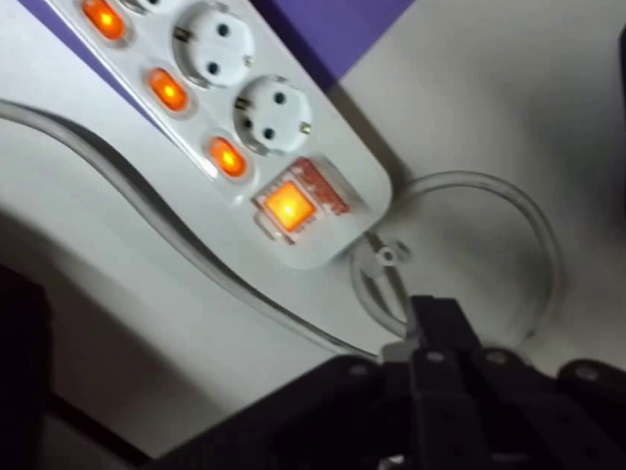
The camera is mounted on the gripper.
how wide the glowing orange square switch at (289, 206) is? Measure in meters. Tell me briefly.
Best guess: 0.021 meters.

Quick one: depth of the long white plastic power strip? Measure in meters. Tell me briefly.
0.275 meters.

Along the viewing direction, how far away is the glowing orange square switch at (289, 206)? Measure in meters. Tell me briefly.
Somewhere near 0.288 meters.

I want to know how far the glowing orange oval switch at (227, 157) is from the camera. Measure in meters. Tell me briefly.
About 0.280 meters from the camera.

